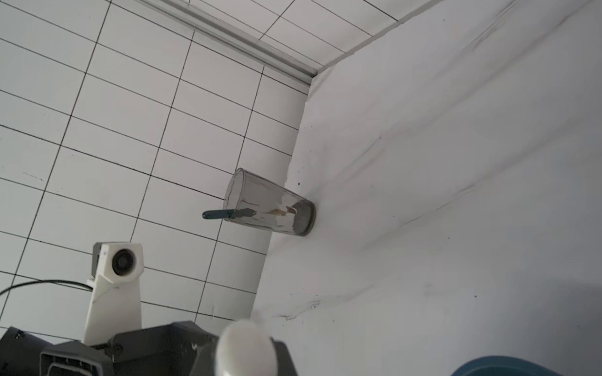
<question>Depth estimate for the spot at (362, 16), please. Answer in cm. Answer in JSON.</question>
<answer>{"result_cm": 54.7}</answer>
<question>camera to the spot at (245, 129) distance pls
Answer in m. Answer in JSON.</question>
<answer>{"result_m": 0.701}</answer>
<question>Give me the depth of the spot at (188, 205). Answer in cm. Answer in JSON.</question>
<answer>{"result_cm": 64.0}</answer>
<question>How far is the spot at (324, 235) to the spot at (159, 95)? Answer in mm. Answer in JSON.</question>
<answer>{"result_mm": 409}</answer>
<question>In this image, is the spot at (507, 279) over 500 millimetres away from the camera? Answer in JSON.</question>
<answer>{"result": false}</answer>
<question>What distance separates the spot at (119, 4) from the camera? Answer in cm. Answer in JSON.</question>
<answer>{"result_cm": 57.4}</answer>
